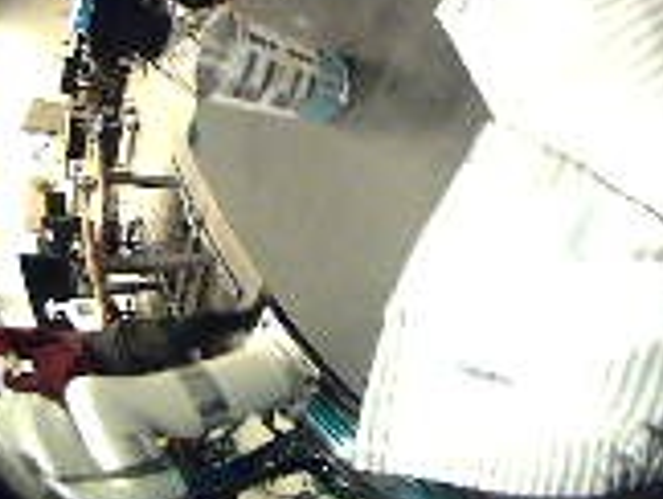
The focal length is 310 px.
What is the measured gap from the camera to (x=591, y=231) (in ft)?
0.468

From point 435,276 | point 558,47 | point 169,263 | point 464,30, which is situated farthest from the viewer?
point 169,263

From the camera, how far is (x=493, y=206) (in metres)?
0.189

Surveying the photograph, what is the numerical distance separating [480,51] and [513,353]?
0.692ft

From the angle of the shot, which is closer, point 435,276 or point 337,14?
point 435,276

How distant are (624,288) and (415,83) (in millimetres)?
210

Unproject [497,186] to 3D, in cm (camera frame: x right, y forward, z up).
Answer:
(10.7, 18.4, 3.4)

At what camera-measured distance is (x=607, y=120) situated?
0.120 metres

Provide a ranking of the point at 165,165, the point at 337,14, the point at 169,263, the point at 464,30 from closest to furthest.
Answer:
the point at 464,30 → the point at 337,14 → the point at 169,263 → the point at 165,165

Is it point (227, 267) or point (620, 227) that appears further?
point (227, 267)

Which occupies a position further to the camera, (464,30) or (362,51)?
(362,51)

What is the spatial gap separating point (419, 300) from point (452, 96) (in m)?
0.161

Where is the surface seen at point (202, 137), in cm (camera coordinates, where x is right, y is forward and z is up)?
(-22.6, 50.1, 16.9)

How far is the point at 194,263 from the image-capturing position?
210.6 centimetres

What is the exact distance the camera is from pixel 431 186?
0.752 ft

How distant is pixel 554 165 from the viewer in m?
0.152

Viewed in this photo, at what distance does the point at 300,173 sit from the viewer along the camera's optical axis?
0.335 meters

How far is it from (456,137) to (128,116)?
486.8 centimetres

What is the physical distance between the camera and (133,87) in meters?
3.908

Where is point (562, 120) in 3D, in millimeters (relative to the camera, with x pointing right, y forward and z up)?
(137, 140, 63)

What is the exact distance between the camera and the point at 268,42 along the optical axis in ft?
0.631

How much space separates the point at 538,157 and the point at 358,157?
0.160 metres

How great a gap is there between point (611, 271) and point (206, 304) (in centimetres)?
246.3
